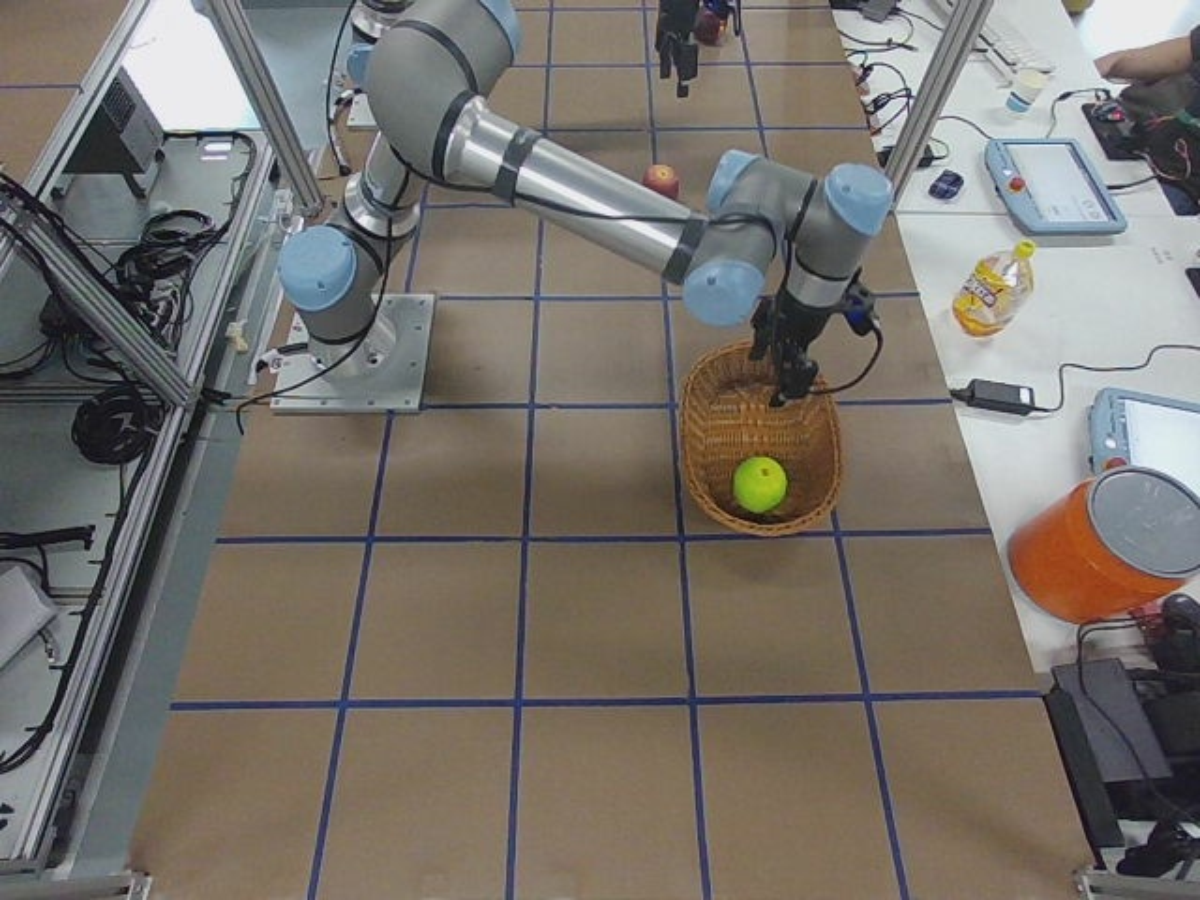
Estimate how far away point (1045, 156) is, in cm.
158.5
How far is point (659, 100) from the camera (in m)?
1.598
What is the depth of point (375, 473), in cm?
112.2
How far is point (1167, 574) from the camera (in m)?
0.901
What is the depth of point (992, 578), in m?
1.027
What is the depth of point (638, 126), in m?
1.553
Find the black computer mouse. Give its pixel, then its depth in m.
(949, 184), 1.532 m
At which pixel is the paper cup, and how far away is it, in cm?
(1028, 83), 163.0 cm
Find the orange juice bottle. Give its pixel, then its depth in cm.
(996, 293), 125.9 cm
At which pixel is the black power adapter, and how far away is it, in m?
(996, 396), 1.256 m
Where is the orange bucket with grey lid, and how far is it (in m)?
(1122, 540), 0.920 m
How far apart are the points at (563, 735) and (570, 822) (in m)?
0.102
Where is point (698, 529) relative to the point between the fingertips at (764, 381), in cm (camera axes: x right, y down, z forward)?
-8.6, 22.4, 6.4
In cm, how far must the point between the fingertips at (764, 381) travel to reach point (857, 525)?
27.9
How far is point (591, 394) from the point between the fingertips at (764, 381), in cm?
31.6
